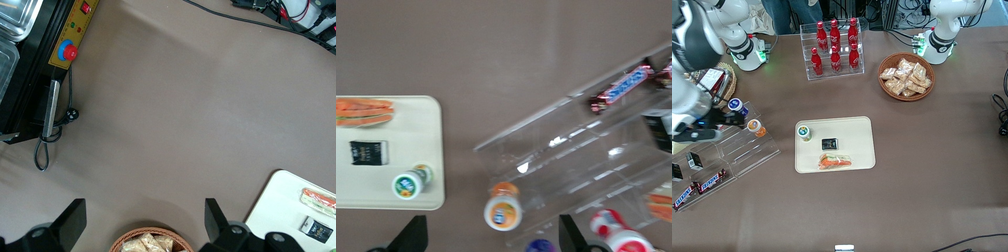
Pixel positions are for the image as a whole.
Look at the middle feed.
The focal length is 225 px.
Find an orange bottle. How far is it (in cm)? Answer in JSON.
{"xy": [504, 211], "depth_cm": 34.8}
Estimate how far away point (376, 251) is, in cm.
9.6
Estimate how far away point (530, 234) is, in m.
0.519
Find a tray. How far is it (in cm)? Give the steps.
Location: (407, 127)
Edges: (382, 95), (382, 209)
Apparent span = 209 − 95 = 114 px
Actual span ≈ 27.2 cm
Distance = focal length × actual span / apparent span = 225 × 27.2 / 114 = 53.7 cm
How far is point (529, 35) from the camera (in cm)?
47.3
